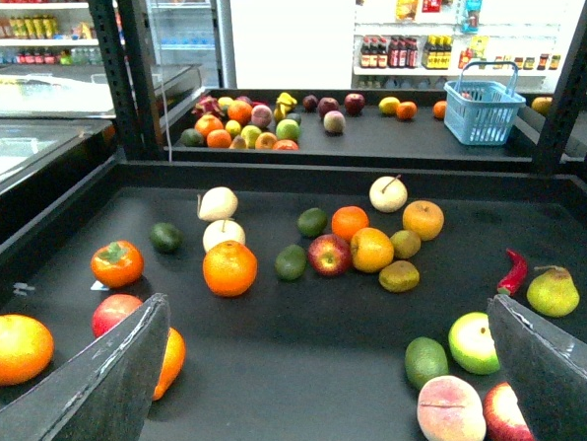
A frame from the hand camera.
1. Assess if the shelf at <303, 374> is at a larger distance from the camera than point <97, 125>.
No
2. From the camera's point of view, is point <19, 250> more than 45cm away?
Yes
